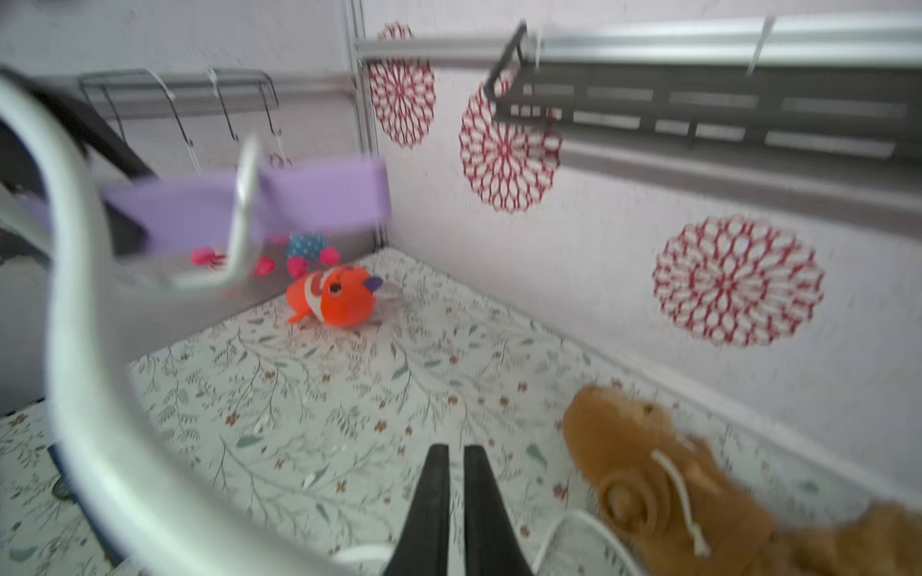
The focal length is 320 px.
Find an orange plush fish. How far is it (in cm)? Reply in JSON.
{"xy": [331, 294], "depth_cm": 53.7}
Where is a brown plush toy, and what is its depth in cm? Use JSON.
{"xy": [696, 526], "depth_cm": 26.0}
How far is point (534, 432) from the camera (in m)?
0.43
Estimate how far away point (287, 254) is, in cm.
68.0
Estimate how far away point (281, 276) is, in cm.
69.6
